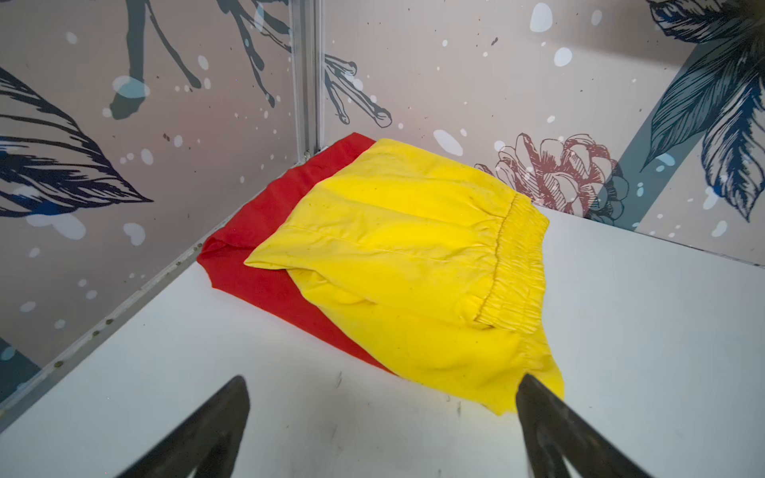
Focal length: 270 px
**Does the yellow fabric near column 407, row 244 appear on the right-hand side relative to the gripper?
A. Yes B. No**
A

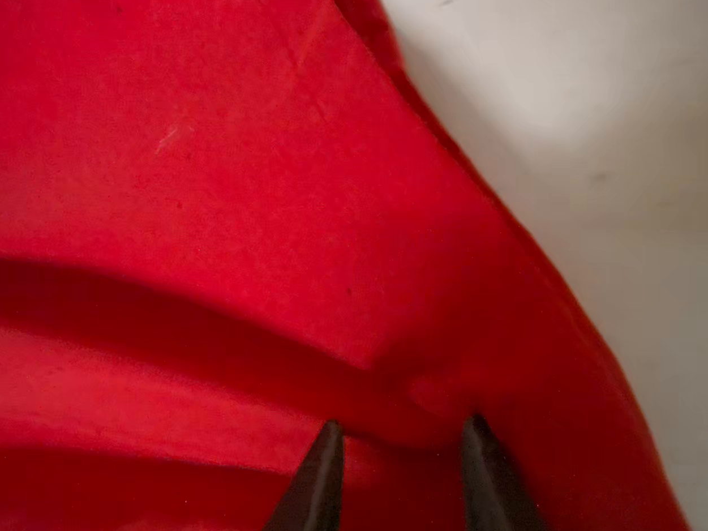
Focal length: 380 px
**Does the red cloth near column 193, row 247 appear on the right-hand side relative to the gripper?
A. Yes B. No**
B

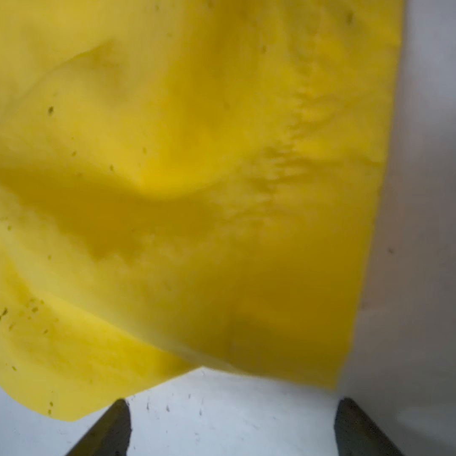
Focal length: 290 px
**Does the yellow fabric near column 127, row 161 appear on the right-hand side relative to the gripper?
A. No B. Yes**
A

